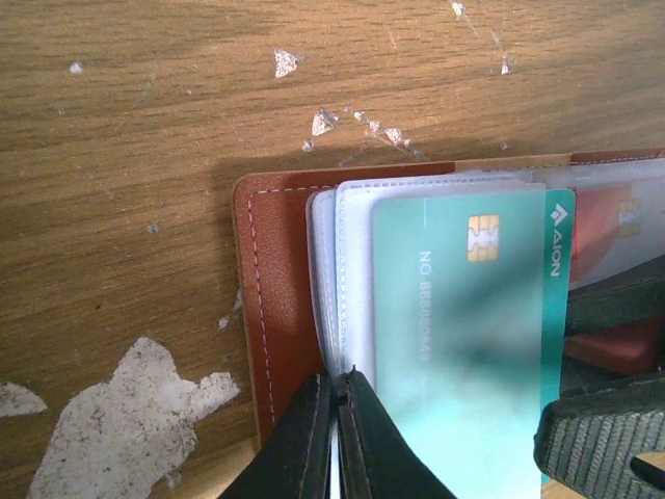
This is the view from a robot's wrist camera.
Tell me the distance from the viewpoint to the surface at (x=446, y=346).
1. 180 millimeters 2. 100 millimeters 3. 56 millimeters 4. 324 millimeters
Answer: 2. 100 millimeters
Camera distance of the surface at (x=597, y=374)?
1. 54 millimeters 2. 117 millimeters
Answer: 2. 117 millimeters
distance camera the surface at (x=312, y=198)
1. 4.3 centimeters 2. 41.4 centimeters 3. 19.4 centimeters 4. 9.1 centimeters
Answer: 4. 9.1 centimeters
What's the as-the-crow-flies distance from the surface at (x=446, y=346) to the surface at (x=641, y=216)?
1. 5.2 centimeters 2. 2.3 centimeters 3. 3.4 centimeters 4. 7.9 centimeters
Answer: 4. 7.9 centimeters
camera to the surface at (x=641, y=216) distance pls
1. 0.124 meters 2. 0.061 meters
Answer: 1. 0.124 meters
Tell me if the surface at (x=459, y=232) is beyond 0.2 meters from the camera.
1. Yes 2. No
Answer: 2. No
